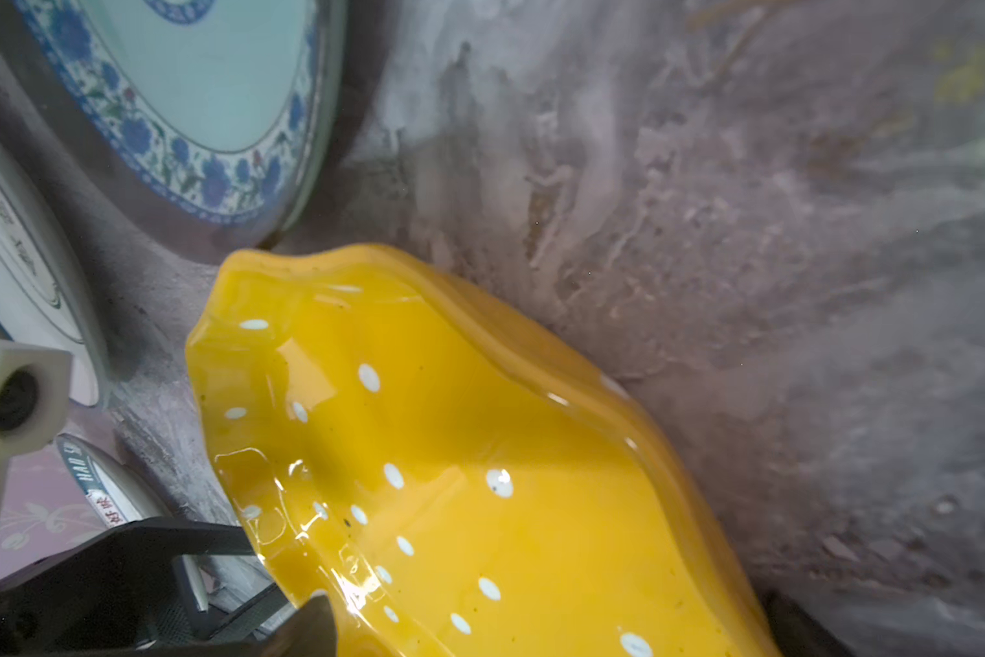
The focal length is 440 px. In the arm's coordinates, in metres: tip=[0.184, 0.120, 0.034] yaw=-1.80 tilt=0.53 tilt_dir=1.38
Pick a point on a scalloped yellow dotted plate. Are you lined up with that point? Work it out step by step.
Scalloped yellow dotted plate: at (451, 482)
Going straight down, the gripper lands at: (575, 558)
Offset right in the image ~ -0.038 m
Offset up in the image ~ 0.008 m
Image right, in the arm's axes = (cos(yaw), sin(yaw)) = (cos(-1.80), sin(-1.80)) = (-0.227, -0.974)
Image up, in the arm's axes = (-sin(yaw), cos(yaw)) = (0.974, -0.227)
Move = offset right * image right + offset up * image up = -0.038 * (-0.227, -0.974) + 0.008 * (0.974, -0.227) = (0.016, 0.035) m
New position = tip + move = (0.184, 0.120) + (0.016, 0.035) = (0.200, 0.155) m
Distance to move = sqrt(0.016**2 + 0.035**2) = 0.038 m
Lined up (within 0.02 m)? 0.038 >= 0.02, so no
